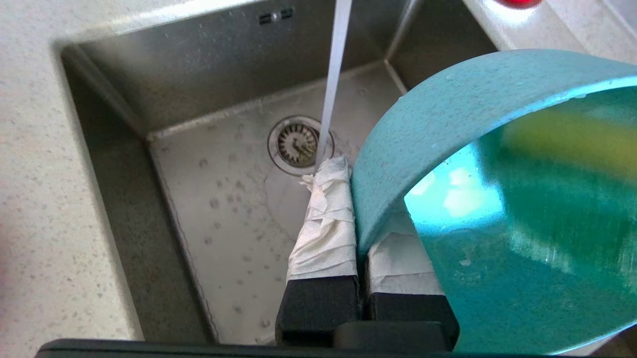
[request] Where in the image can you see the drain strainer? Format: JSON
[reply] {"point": [297, 144]}
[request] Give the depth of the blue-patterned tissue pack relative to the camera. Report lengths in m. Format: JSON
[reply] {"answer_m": null}
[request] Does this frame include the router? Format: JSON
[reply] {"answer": false}
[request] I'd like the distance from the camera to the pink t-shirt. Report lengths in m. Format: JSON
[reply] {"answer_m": null}
